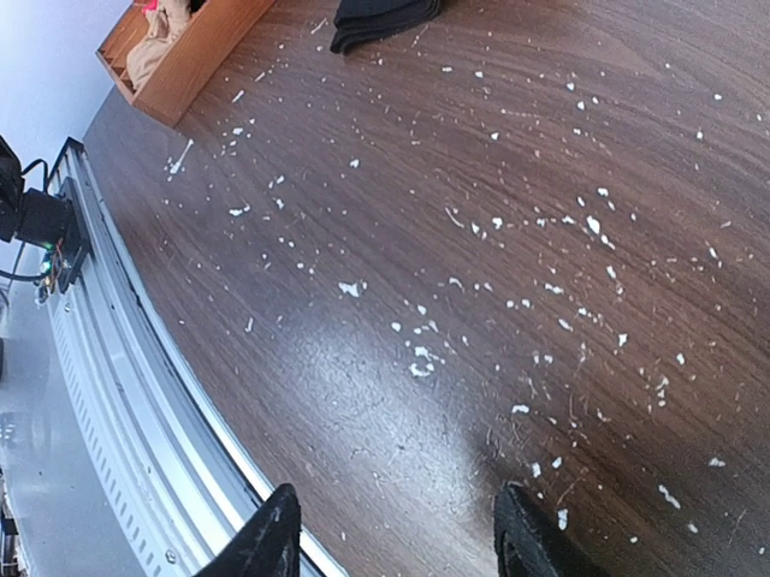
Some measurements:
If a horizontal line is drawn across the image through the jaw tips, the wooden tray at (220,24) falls above it.
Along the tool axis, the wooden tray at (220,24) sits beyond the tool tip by 27.6 centimetres.
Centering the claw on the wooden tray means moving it 14.5 centimetres to the left and 17.9 centimetres up.
